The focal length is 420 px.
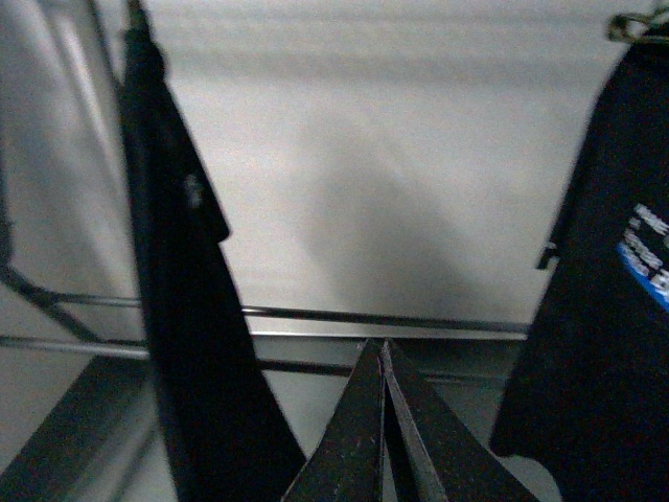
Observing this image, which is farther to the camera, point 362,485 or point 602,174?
point 602,174

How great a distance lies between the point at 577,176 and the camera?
0.542 meters

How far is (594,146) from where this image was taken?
51.6 centimetres

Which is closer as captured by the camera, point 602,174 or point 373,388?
point 373,388

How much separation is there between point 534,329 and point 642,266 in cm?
21.2

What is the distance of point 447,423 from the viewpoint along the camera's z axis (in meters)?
0.071

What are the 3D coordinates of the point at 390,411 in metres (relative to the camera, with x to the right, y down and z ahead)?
(0.011, 0.032, 0.085)

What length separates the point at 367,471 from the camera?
0.202 feet

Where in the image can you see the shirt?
[616,313]

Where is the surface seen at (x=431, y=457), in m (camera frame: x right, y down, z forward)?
(0.015, 0.031, 0.064)

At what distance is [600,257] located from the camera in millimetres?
539

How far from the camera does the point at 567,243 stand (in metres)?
0.582

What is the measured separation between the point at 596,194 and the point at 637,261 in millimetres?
96

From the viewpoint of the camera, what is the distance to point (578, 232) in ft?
1.829

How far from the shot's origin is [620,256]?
51.2 cm

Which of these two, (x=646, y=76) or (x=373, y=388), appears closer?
(x=373, y=388)

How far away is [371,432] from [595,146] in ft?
1.883

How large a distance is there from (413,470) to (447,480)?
1.4cm
